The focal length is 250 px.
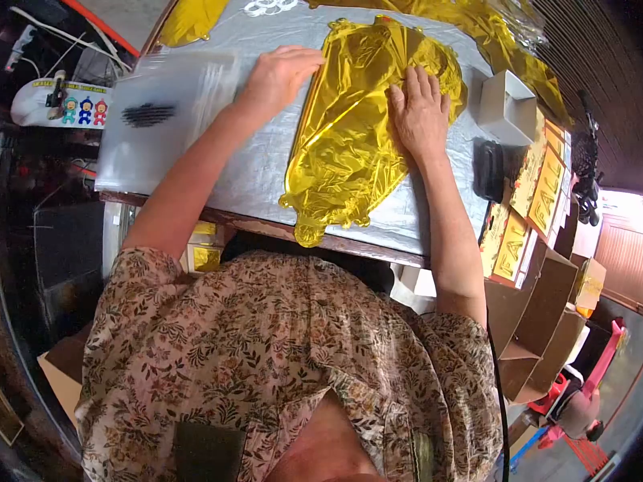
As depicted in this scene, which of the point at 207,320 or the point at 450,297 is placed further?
the point at 450,297

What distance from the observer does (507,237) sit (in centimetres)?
38.3

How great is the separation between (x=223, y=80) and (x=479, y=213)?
48.6 centimetres

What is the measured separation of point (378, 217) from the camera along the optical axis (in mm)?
370

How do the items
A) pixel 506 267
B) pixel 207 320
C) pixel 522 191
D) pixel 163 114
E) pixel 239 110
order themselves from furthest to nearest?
pixel 506 267
pixel 522 191
pixel 163 114
pixel 239 110
pixel 207 320

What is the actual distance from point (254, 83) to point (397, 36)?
29.1 centimetres

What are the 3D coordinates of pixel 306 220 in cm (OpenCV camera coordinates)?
(-2.1, -2.9, 35.2)

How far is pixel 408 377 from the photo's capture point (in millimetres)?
230

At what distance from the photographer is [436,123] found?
1.043ft

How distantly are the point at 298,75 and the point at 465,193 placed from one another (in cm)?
33.2

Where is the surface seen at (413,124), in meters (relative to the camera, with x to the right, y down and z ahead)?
(0.137, -0.170, 0.316)

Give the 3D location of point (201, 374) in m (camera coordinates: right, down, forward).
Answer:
(-0.098, 0.111, 0.166)

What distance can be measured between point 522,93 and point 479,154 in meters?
0.18

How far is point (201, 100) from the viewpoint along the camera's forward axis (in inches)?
11.78

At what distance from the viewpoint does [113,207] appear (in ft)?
2.80

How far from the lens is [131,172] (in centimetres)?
30.6

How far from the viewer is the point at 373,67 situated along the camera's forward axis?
1.076 ft

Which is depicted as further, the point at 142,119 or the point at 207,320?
the point at 142,119

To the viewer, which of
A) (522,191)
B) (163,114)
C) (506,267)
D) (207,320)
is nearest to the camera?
(207,320)

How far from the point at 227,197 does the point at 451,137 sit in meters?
0.38

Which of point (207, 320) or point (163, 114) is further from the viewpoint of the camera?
point (163, 114)

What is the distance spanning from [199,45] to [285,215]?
13.92 inches

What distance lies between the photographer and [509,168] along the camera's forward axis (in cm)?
35.8
